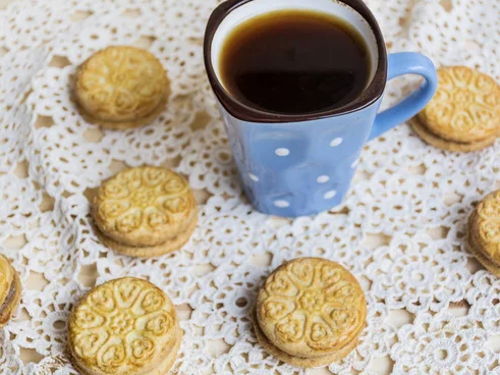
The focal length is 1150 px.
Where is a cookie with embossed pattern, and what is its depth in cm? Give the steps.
Position in the image: (310, 312)
Edge pixels: (256, 334), (362, 290)
Size in pixels = sqrt((362 - 256)^2 + (334 - 290)^2) = 115 px
Physical size ≈ 5.4 cm
Distance = focal length * physical size / size in pixels = 1150 * 5.4 / 115 = 54.0 cm
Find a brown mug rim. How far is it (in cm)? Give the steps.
Position in the image: (293, 117)
Edge pixels: (204, 60), (385, 60)
Size in pixels = 385 - 204 = 181 px
Physical size ≈ 8.1 cm
Distance = focal length * physical size / size in pixels = 1150 * 8.1 / 181 = 51.5 cm
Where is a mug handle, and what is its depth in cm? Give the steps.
Position in the image: (413, 98)
Edge pixels: (377, 137), (423, 55)
Size in pixels = sqrt((423 - 377)^2 + (137 - 55)^2) = 94 px
Physical size ≈ 4.5 cm
Distance = focal length * physical size / size in pixels = 1150 * 4.5 / 94 = 55.1 cm
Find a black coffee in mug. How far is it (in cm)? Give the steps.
Position in the image: (294, 61)
Edge pixels: (219, 61), (370, 63)
Size in pixels = sqrt((370 - 219)^2 + (63 - 61)^2) = 151 px
Physical size ≈ 7.1 cm
Distance = focal length * physical size / size in pixels = 1150 * 7.1 / 151 = 54.1 cm
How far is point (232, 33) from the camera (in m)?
0.541
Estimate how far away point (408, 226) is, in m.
0.586
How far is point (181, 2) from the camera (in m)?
0.661
